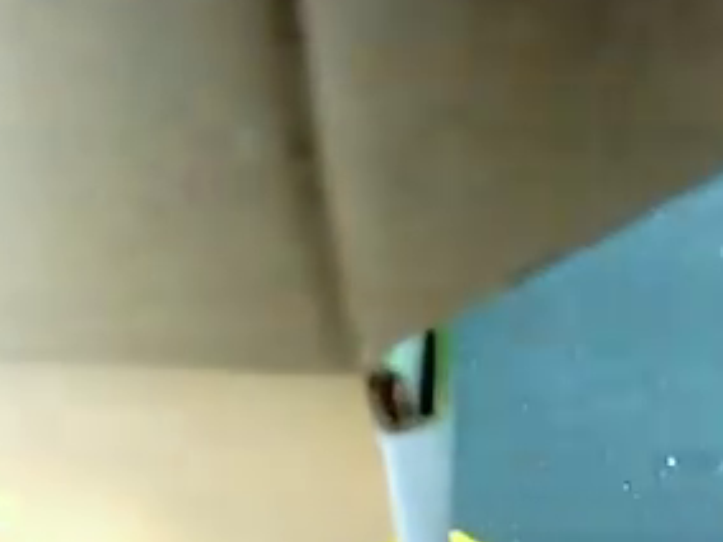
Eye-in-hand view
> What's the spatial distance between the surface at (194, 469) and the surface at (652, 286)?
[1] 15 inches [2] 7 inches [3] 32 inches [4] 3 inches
2
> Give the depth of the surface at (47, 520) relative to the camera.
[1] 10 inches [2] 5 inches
2
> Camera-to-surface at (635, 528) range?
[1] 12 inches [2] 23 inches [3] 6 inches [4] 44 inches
3
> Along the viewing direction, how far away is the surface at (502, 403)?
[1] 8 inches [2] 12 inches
1
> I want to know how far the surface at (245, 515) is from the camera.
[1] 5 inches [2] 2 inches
1
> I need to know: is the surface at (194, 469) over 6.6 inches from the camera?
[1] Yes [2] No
2
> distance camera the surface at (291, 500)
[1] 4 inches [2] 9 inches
1
